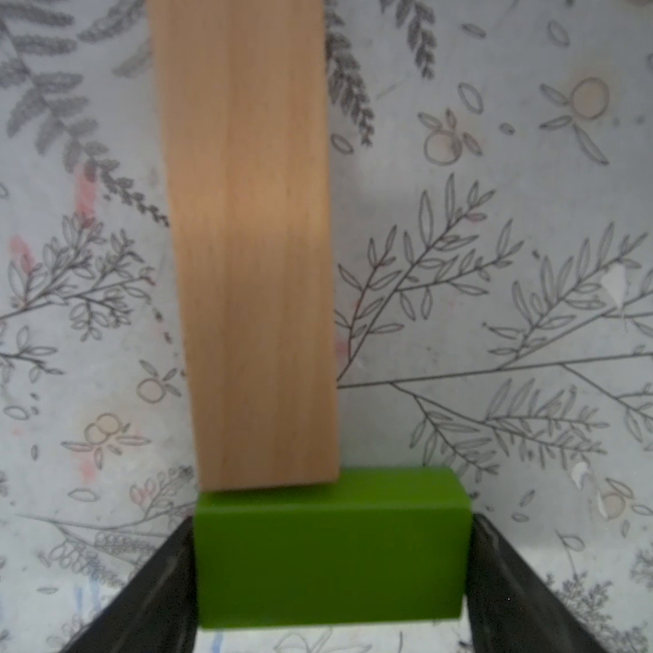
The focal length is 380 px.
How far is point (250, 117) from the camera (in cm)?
6.7
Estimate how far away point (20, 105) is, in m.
0.078
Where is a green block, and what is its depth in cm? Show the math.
Location: (353, 551)
Endpoints: (195, 553), (469, 541)
Size in pixels = sqrt((469 - 195)**2 + (553 - 541)**2) = 274 px
Actual size ~ 5.9 cm
Distance from the camera = focal length * actual size / size in pixels = 380 * 5.9 / 274 = 8.2 cm
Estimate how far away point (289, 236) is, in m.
0.071
